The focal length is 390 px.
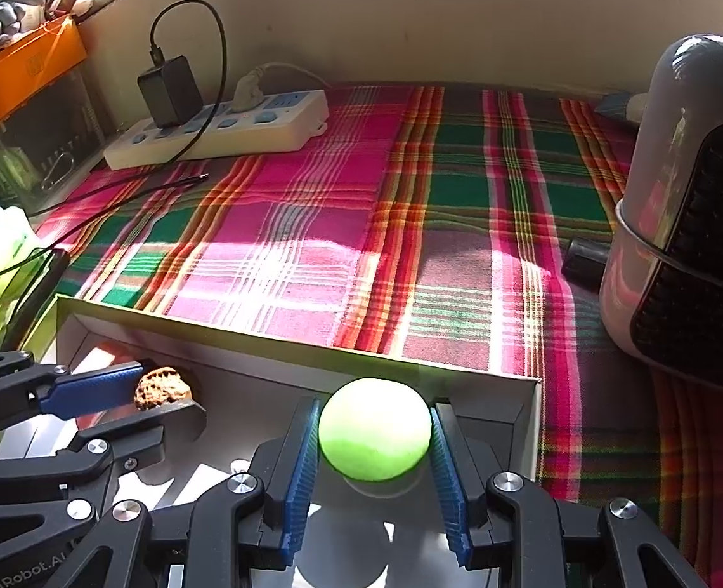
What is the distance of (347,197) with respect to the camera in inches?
9.41

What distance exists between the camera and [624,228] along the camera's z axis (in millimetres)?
111

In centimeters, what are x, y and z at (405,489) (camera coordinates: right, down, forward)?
(1.5, 6.7, 12.2)

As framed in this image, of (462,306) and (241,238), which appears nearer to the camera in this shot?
(462,306)

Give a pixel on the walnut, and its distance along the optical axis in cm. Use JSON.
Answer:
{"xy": [162, 387], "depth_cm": 13.6}

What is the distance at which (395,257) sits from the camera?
7.77 inches

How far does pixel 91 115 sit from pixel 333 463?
1.885 feet

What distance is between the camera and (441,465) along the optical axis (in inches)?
3.58

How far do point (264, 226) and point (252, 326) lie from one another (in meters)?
0.074

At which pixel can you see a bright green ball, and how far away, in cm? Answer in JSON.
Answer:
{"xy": [375, 431], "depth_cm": 10.6}

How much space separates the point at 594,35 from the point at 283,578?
1.470 feet

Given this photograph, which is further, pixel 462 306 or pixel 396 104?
pixel 396 104

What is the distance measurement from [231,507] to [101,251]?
10.56 inches

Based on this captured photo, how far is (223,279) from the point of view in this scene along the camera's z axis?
0.678 ft

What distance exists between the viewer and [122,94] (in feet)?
1.392

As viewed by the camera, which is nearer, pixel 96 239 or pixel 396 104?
pixel 96 239

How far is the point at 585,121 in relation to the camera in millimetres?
277

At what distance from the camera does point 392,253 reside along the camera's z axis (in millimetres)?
200

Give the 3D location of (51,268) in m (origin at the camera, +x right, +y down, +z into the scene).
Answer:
(-0.244, -0.023, 0.235)
